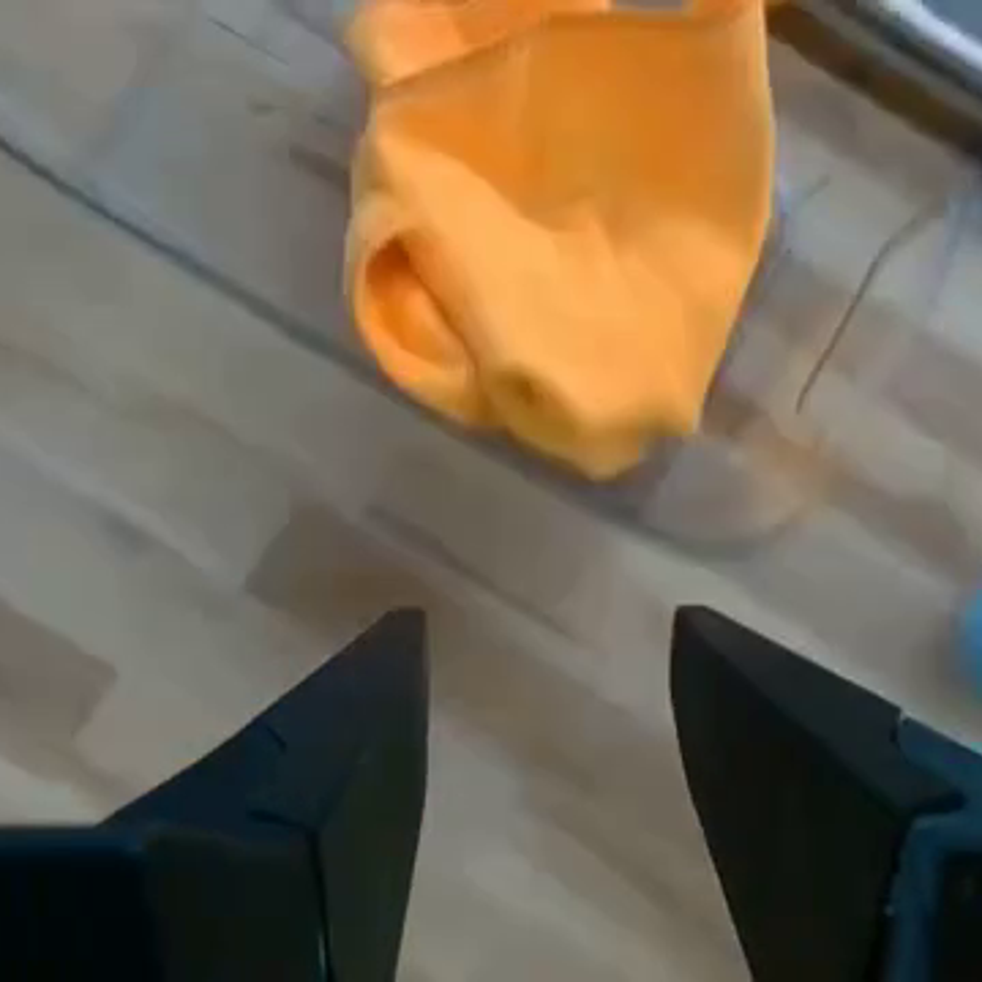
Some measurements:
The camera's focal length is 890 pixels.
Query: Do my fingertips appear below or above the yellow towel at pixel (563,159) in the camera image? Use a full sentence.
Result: In the camera image, the fingertips are below the yellow towel at pixel (563,159).
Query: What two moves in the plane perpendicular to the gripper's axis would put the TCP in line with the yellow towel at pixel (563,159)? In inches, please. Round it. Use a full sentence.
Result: The in-plane displacement from the gripper axis to the yellow towel at pixel (563,159) amounts to 1in right and 2in up.
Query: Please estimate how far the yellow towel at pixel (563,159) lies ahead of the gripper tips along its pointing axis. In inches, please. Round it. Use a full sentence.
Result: For the fingertips to be even with the yellow towel at pixel (563,159), the arm must advance 7in.
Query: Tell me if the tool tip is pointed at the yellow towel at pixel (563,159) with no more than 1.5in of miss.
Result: Nope.
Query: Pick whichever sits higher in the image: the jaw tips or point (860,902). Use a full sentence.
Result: In the image, the jaw tips appear higher than point (860,902).
